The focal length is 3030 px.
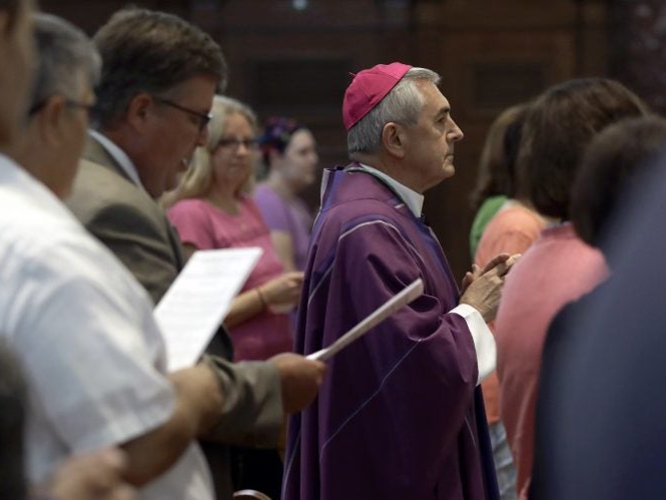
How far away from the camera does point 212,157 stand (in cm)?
928

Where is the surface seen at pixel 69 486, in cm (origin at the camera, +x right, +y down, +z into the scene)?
(-26, 23, 295)

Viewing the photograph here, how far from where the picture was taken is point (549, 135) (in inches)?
255

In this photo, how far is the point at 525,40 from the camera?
16.3 m

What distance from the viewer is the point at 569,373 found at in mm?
3867

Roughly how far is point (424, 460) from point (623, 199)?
186 cm

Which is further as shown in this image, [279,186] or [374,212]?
[279,186]

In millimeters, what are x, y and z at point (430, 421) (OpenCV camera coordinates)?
(193, 340, 6031)

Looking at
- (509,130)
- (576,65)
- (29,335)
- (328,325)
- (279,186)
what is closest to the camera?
(29,335)

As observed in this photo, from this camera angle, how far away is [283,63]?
1620 centimetres

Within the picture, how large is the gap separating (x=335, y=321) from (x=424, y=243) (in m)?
0.31

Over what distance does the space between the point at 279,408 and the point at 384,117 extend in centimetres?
253

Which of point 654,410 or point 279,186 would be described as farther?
point 279,186

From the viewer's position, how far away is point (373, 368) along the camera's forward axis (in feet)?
20.0

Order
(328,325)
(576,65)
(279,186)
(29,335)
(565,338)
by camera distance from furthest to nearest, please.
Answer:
(576,65) → (279,186) → (328,325) → (565,338) → (29,335)

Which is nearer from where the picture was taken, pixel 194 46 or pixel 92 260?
pixel 92 260

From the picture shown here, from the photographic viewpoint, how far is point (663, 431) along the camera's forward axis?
3270 mm

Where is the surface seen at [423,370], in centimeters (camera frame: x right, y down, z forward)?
(18, 24, 601)

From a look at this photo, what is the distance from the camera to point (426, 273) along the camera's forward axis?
623cm

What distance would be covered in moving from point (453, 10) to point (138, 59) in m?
11.4

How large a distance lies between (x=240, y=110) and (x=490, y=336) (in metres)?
3.43

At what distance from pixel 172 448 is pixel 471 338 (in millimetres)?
2628

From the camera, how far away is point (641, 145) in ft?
14.3
